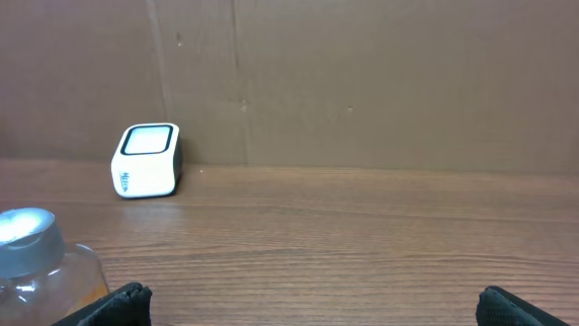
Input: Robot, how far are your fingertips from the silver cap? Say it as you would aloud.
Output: six inches
